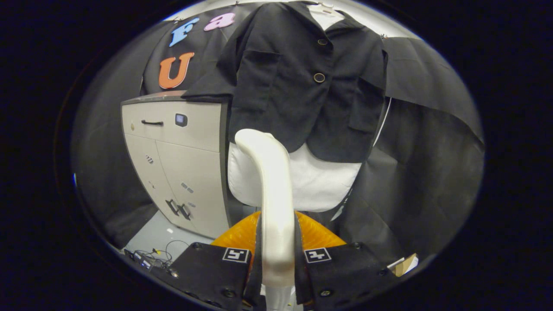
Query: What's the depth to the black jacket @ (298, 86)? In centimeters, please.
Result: roughly 24.1 cm
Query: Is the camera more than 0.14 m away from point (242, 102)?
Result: yep
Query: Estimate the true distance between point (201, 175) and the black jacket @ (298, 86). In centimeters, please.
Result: roughly 39.3 cm
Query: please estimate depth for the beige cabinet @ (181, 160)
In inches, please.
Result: roughly 13.8 in
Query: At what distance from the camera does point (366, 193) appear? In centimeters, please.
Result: roughly 79.7 cm
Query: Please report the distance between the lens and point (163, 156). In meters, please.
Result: roughly 0.336 m
